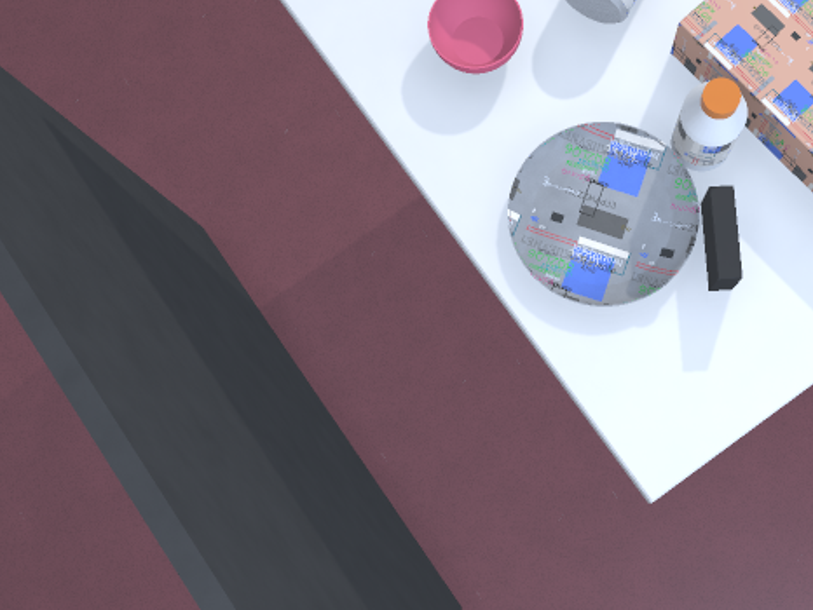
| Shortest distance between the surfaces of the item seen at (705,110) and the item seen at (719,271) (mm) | 29 |
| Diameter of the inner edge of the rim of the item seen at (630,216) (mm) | 163 |
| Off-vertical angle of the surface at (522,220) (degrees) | 61 |
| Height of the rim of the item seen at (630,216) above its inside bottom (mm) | 13 |
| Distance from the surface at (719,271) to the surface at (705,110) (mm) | 130 |
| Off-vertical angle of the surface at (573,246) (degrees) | 90 |
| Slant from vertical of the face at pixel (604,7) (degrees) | 1 |
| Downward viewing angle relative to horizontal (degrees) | 77 |
